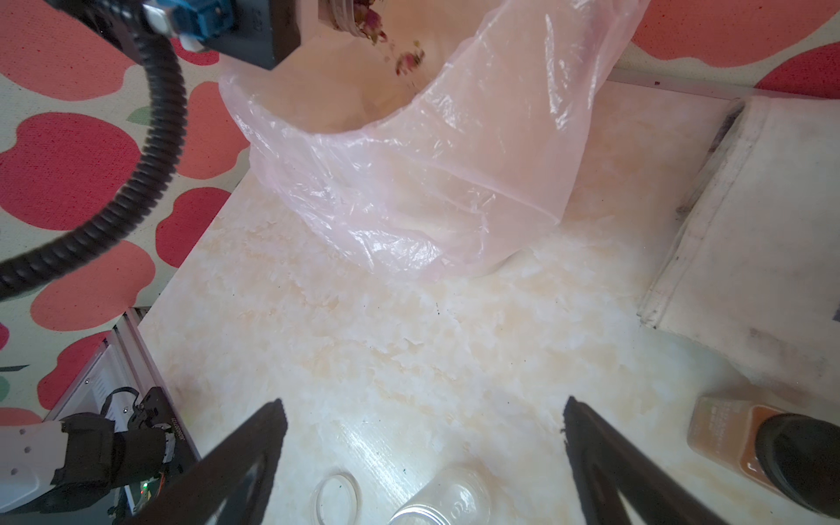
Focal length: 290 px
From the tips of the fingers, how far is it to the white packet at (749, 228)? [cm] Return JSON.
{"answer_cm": 29.6}

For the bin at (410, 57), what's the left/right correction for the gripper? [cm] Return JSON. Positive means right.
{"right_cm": -1.6}

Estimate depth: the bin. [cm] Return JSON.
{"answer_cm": 31.2}

